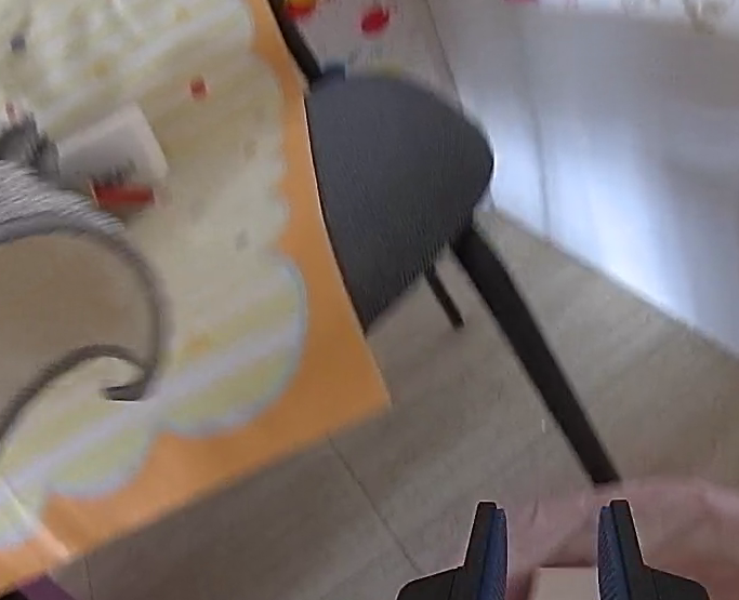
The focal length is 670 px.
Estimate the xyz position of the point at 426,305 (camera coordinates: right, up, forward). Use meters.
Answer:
(0.089, -0.009, 1.034)

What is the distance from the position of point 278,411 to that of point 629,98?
538 millimetres

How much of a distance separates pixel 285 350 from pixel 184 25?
0.41m

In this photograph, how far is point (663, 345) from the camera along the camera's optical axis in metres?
0.78

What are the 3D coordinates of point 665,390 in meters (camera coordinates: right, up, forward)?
(0.350, -0.107, 0.731)

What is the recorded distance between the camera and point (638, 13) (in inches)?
21.87

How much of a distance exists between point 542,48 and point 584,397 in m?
0.43

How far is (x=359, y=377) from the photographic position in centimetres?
29.8

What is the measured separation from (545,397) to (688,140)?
1.238 ft

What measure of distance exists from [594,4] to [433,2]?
1.221ft

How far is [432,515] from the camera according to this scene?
0.75 metres

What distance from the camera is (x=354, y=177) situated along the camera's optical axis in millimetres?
355

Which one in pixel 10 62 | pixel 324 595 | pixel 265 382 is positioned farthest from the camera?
pixel 324 595

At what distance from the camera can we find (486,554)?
0.10 m

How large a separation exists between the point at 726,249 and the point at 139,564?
89.2 cm

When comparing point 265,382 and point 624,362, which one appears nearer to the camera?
point 265,382

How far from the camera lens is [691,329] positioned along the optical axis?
782mm

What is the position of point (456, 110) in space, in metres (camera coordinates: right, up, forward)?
(0.046, 0.110, 0.376)

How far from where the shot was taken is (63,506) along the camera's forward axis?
0.30 metres

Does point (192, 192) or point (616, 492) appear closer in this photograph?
point (616, 492)

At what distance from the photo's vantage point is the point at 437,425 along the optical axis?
0.84 meters

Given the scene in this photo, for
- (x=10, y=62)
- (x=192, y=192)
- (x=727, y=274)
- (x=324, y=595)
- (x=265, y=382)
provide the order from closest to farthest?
(x=265, y=382), (x=192, y=192), (x=10, y=62), (x=727, y=274), (x=324, y=595)

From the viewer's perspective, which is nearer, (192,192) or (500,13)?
(192,192)
